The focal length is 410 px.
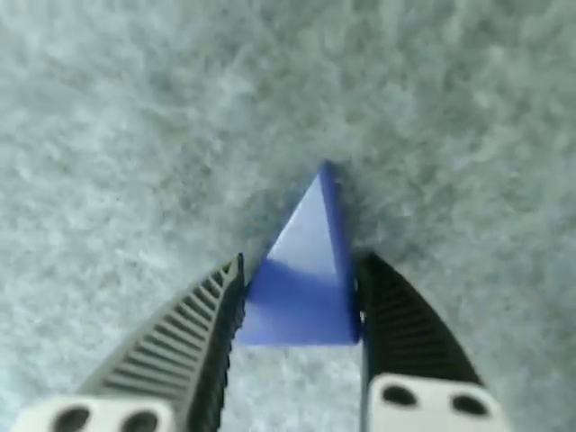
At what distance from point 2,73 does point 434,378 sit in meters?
0.125

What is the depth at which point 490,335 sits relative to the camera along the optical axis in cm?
12.6

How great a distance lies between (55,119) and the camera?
0.352ft

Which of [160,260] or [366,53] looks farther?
[160,260]

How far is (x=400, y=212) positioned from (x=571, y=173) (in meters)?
0.044

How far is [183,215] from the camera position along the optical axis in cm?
11.6

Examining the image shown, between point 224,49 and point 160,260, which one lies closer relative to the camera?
point 224,49

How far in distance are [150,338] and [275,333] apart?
0.041m

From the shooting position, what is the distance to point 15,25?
9.9 cm

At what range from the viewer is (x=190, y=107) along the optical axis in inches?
4.13

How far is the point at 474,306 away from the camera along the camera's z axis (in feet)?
0.402

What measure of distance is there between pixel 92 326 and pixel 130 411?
7.1cm

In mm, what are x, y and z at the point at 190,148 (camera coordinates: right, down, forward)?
(-26, -18, 109)

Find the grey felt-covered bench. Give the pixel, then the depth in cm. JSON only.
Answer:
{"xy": [136, 108], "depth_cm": 10.5}

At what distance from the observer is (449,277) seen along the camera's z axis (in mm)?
119

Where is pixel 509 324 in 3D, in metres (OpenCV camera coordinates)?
(0.068, 0.033, 0.124)

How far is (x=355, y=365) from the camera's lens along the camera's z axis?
0.133 m

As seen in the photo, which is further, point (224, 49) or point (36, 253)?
point (36, 253)
